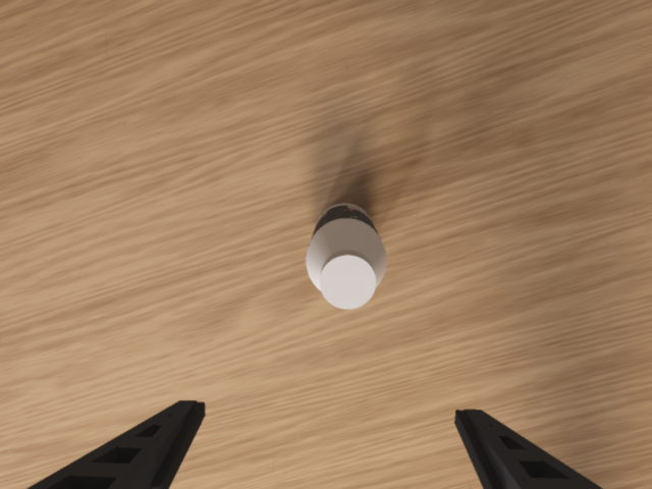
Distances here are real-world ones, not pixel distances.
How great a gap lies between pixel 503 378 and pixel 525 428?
58 mm

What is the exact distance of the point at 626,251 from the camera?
1.172ft

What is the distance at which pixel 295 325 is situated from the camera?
38.1 cm

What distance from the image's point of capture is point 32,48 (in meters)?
0.34

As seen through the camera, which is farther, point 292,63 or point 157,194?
point 157,194

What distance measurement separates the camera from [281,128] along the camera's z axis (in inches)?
13.57

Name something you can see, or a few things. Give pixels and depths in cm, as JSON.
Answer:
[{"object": "bottle", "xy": [346, 265], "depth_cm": 21.7}]

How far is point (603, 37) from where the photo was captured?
0.32 m

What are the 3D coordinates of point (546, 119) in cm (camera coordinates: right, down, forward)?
(18.0, -10.2, 33.7)

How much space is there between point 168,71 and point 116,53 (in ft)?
0.14

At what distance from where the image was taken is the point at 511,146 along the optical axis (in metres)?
0.34

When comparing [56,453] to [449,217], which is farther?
[56,453]

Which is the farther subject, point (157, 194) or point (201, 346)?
point (201, 346)

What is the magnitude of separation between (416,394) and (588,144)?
0.874 feet

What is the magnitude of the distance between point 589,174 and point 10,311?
0.53 meters

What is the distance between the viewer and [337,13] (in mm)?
325

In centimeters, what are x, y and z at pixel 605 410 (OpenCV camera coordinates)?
(26.5, 15.7, 38.9)

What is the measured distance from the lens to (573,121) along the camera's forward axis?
0.34 meters
